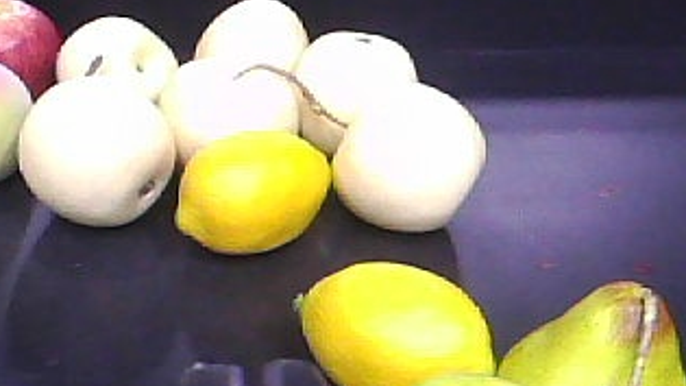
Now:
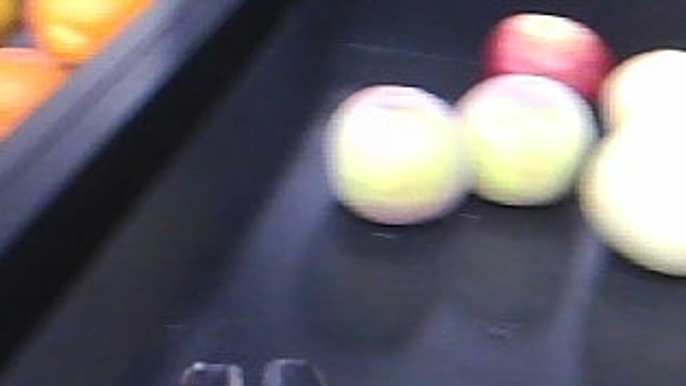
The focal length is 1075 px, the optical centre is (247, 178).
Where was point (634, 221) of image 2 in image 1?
[53, 181]
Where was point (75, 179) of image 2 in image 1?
out of view
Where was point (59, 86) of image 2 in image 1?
out of view
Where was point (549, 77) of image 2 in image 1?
out of view
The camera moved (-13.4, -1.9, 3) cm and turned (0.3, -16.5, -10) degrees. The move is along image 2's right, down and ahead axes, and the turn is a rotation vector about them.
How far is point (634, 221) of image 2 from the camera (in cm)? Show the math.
Match in image 1: (53, 181)
Lens distortion: small
Corrected for the turn = (53, 181) rotated by (-0.3, 16.5, 10) degrees = (365, 180)
Parallax in x = 365 - 634 = -269 px
Pixels from centre = 365 - 247 = 118 px
Depth = (focal length * move right - pixels from centre * move ahead) / parallax = (1075 * (-13.4) - 118 * 3) / (-269) = (-14405 - 354) / (-269) = -14759 / (-269) = 54.9 cm
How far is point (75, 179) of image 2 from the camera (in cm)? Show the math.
Match in image 1: out of view, so can't triangulate
Depth ~ 52.7 cm
